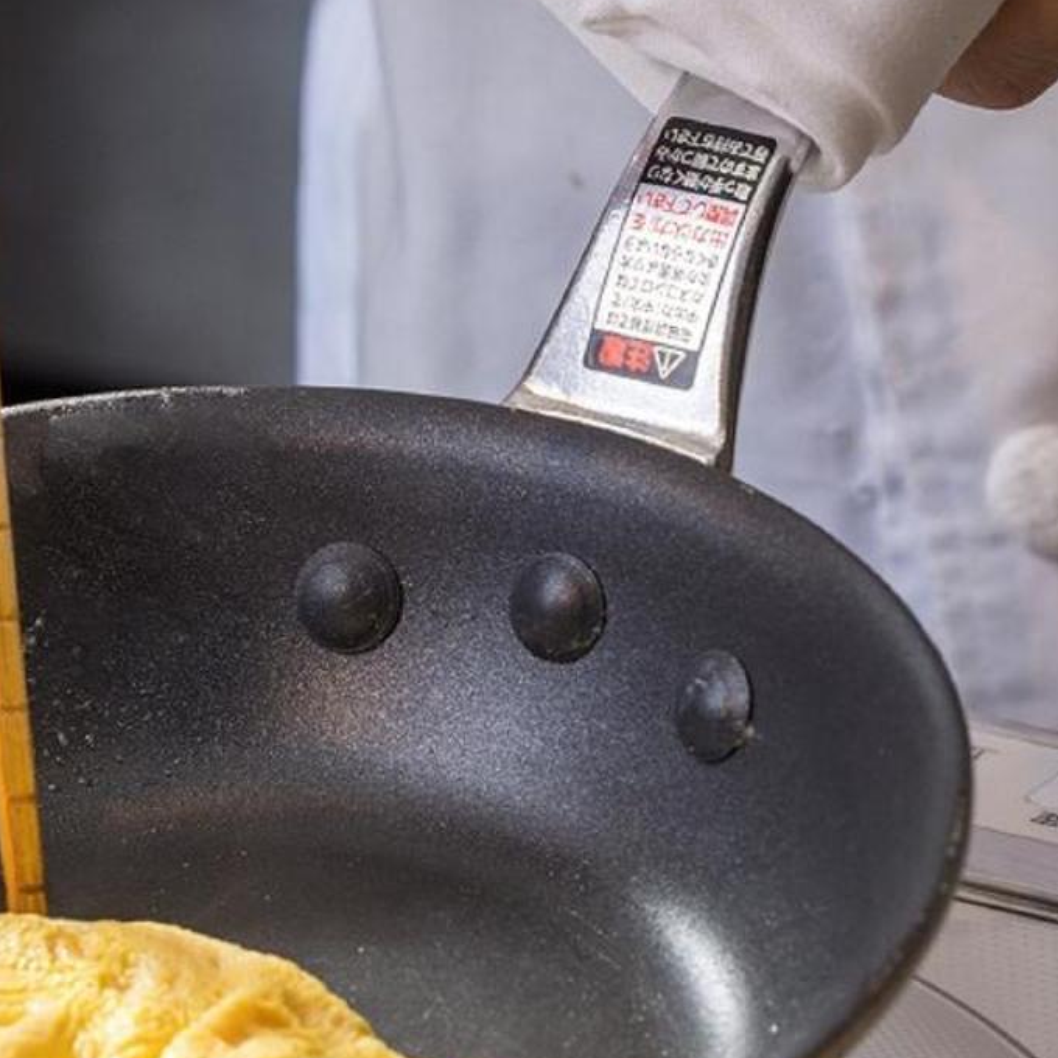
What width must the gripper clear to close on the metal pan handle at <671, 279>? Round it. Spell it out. Two centimetres.
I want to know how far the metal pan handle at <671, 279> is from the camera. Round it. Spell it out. Seventy-two centimetres.
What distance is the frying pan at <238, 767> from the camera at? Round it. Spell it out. Seventy-three centimetres.
